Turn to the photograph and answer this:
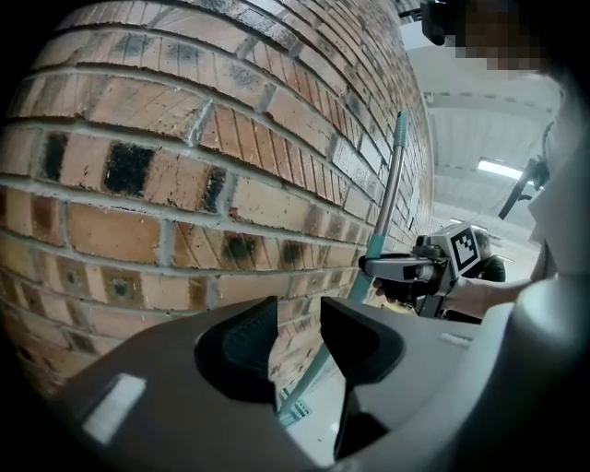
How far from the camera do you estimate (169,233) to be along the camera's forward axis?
0.109 metres

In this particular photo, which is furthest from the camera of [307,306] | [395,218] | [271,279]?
[395,218]

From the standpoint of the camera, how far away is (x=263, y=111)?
4.98 inches

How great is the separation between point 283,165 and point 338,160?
113 millimetres

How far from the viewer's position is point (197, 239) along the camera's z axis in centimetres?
12.8

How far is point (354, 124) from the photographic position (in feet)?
0.719

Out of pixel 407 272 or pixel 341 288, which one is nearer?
pixel 407 272

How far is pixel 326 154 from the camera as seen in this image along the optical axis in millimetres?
200

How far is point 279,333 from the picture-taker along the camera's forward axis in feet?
0.837

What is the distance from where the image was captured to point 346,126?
0.208m

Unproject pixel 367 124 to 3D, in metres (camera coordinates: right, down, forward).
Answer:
(0.158, -0.241, 0.244)

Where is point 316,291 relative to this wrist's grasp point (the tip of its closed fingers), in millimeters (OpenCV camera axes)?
(36, 76, 177)

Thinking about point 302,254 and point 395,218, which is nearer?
point 302,254

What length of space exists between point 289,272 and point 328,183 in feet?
0.522

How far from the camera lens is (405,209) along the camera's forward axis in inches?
23.91

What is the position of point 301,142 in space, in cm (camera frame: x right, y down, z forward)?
(0.7, -12.2, 16.8)

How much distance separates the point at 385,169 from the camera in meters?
0.346

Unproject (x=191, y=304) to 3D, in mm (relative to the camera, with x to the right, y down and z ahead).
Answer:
(-130, 89, 136)

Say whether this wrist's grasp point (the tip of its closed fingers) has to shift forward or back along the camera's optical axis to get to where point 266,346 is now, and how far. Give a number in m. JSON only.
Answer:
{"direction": "back", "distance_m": 0.033}

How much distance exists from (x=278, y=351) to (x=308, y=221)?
1.050 ft

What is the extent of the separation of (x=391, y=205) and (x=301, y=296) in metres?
0.231

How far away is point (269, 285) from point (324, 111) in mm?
285

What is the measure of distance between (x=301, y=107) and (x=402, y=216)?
693mm

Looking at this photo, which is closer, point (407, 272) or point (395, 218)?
point (407, 272)

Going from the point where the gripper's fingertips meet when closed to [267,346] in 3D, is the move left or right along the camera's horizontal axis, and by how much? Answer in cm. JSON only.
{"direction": "left", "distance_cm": 2.7}

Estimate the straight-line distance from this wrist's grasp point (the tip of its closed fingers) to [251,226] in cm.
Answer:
10.1

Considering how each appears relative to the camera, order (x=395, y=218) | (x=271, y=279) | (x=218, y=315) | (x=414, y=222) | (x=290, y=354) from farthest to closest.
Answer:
(x=414, y=222), (x=395, y=218), (x=290, y=354), (x=271, y=279), (x=218, y=315)
